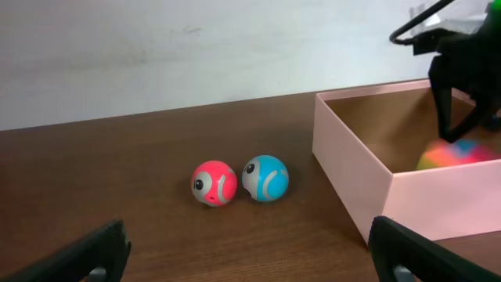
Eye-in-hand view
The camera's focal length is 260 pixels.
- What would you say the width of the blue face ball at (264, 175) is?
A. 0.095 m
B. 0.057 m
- B.
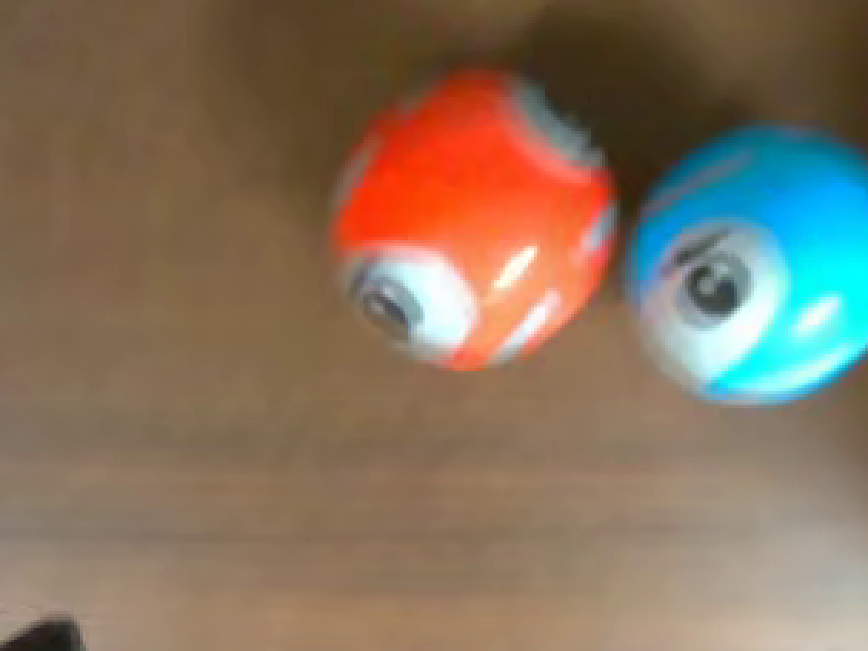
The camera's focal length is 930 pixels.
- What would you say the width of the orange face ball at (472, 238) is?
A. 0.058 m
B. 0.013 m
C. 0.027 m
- A.
